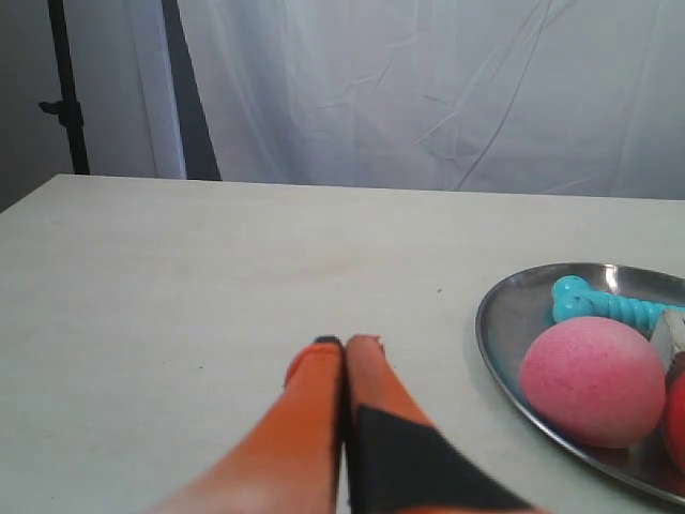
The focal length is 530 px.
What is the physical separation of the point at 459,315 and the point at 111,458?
289 millimetres

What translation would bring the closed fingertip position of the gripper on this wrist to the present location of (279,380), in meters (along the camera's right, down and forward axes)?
(-0.047, 0.077, 0.271)

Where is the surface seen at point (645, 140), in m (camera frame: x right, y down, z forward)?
(0.459, -0.140, 0.802)

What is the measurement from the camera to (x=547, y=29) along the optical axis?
0.753 meters

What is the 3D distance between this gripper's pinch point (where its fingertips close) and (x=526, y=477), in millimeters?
259

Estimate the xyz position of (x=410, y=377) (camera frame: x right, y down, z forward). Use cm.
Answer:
(5.2, 10.8, 39.6)

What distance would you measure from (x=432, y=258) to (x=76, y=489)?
14.59 inches

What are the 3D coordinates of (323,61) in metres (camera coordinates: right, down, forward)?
(-0.026, -0.260, 0.800)

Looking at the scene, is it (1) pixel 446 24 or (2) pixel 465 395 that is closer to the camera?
(2) pixel 465 395

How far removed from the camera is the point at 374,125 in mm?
835

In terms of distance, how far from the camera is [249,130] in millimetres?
886

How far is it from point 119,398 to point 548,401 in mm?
289

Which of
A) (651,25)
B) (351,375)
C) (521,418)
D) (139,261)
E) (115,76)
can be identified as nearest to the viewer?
(351,375)

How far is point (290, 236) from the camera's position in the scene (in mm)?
591

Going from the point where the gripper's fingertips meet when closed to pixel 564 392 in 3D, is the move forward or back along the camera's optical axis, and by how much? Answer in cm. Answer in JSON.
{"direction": "forward", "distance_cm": 20.6}

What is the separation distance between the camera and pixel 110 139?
1113mm

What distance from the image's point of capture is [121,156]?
1127mm

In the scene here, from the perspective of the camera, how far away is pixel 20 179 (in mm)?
1081

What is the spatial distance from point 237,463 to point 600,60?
838mm

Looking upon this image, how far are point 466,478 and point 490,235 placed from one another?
0.559 metres

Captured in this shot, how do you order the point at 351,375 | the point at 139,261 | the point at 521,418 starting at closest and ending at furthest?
the point at 351,375 → the point at 521,418 → the point at 139,261

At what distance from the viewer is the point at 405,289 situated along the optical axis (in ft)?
1.640

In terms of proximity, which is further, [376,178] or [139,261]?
[376,178]

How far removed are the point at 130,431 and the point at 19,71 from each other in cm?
87.6

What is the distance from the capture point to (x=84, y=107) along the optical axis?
108.8 centimetres

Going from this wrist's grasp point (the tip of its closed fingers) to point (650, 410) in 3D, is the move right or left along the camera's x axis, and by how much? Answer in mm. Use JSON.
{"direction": "right", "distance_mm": 180}

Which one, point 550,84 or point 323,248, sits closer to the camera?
point 323,248
